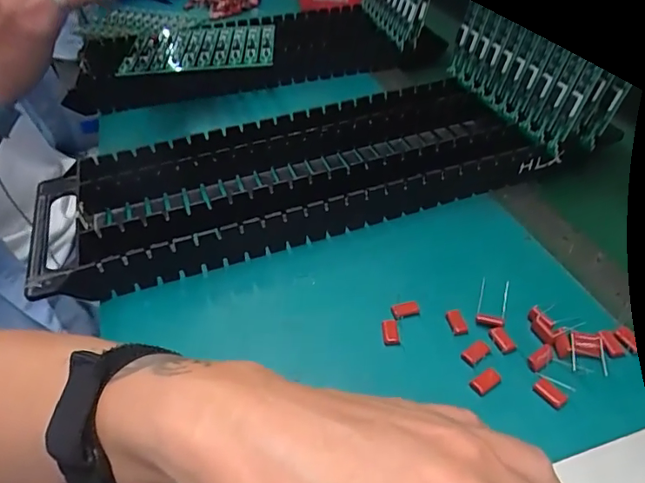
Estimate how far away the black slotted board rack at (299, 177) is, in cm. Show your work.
Edge pixels: (28, 296), (573, 141)
Physical size ~ 47.3 cm
Size in the image = sqrt((573 - 28)**2 + (296 - 141)**2) = 567 px
Focal length ~ 500 px
Depth = focal length * physical size / size in the image = 500 * 47.3 / 567 = 41.7 cm
